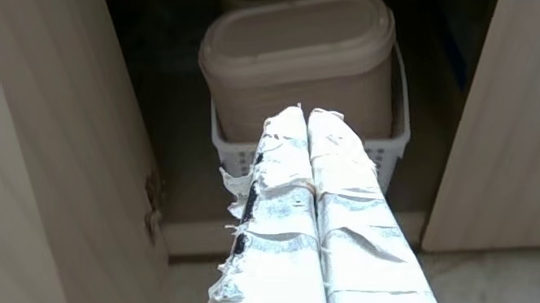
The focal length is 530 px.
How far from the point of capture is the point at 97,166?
54.1 centimetres

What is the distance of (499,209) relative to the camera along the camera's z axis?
0.727m

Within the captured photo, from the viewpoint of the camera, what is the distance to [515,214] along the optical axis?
73.8cm

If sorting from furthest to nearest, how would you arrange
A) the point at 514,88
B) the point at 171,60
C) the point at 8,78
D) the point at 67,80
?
the point at 171,60
the point at 514,88
the point at 67,80
the point at 8,78

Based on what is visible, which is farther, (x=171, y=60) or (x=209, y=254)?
(x=171, y=60)

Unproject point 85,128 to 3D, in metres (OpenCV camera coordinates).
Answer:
(-0.179, -0.022, 0.509)

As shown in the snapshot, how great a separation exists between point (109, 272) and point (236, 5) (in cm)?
38.5

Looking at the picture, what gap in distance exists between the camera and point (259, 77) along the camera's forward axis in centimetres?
61.6

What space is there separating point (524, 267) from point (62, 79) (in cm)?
73.3

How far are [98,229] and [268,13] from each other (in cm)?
33.6

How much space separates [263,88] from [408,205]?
31.0 centimetres

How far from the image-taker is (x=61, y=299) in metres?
0.454

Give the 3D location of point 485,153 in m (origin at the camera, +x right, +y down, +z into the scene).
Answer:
(0.261, 0.002, 0.640)

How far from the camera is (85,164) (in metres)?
0.507

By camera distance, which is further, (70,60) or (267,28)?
(267,28)

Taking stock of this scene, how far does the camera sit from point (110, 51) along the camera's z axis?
1.949ft

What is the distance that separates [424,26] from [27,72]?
0.689 meters

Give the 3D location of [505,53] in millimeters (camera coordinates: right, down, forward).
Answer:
(235, -98, 528)

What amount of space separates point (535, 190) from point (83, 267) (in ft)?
1.867

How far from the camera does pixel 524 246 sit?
31.63 inches

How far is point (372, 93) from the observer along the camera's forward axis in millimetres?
638

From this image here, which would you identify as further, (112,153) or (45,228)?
(112,153)

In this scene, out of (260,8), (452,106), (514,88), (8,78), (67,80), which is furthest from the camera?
(452,106)
